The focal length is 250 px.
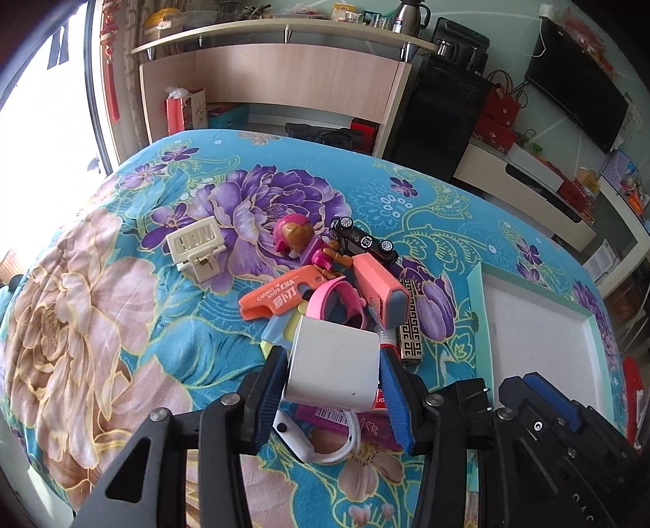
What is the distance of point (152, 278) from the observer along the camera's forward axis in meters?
0.191

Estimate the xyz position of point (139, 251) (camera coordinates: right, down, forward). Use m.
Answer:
(-0.199, -0.037, 0.204)

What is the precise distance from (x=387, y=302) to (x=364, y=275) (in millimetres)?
37

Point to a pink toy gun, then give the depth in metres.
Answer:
(381, 284), 0.170 metres

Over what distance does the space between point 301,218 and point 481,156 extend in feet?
4.188

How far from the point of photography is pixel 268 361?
0.104 metres

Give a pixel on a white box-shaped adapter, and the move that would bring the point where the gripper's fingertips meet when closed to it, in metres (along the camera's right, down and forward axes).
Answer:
(331, 363), offset (0.001, 0.000, -0.022)

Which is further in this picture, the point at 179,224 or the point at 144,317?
the point at 179,224

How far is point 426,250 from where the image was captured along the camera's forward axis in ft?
0.895

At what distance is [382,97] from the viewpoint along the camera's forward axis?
3.304 feet

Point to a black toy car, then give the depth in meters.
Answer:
[364, 244], 0.224 meters

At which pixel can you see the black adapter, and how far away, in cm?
(468, 402), 13.0 cm

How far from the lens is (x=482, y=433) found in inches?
2.43

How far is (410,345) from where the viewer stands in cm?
18.6

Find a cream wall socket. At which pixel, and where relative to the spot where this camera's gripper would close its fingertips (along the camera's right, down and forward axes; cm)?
(196, 244), offset (-11.8, -7.2, 6.6)

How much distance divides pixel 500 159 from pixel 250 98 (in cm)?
144.8

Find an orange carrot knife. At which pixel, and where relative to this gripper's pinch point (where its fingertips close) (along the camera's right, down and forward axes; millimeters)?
(281, 296), offset (-36, -27, 53)

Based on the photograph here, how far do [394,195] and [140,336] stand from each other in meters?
0.334

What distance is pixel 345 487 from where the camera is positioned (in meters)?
0.128

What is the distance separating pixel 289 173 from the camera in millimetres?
315

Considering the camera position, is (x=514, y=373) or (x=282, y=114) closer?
(x=514, y=373)

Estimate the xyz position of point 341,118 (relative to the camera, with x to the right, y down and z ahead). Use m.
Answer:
(0.070, -1.008, 1.255)

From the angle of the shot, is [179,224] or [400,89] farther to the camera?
[400,89]
